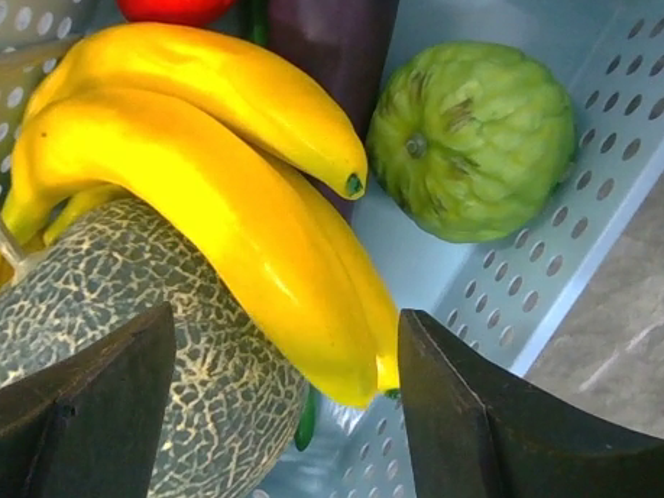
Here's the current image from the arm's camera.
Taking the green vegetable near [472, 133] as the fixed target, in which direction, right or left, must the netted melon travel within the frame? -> right
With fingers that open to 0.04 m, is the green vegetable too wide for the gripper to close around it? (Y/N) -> Y
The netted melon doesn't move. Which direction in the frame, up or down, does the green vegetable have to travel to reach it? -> down
